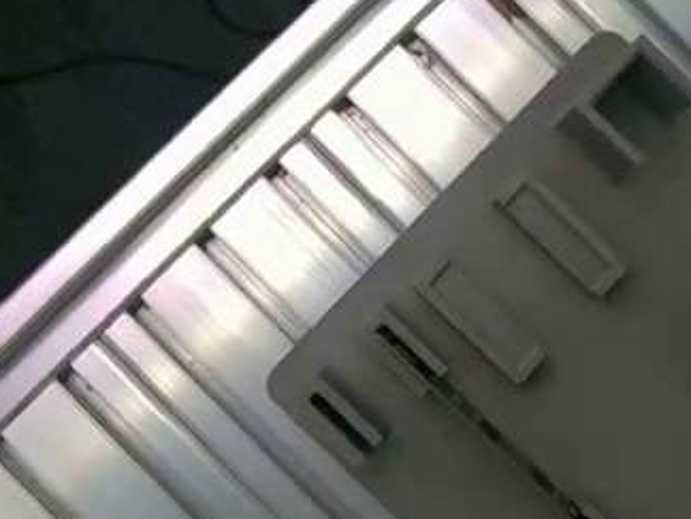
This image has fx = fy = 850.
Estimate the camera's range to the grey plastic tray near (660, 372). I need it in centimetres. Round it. ~33 centimetres.
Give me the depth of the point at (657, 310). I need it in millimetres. ~334 millimetres.
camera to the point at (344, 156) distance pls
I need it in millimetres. ~357 millimetres.
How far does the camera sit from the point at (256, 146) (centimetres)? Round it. ~36 centimetres.
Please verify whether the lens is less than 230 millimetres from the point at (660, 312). No.
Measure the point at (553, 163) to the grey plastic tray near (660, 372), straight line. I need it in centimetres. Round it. ~10 centimetres.
